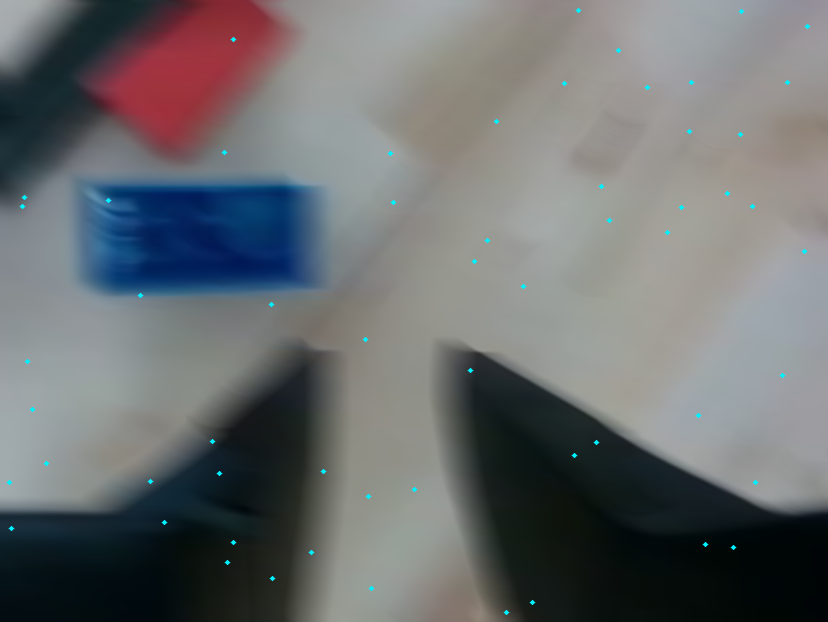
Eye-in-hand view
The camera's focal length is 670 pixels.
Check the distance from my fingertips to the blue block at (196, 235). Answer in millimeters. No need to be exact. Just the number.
105
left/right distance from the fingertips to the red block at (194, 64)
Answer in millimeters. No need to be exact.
51 left
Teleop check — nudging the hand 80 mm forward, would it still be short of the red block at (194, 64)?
Yep
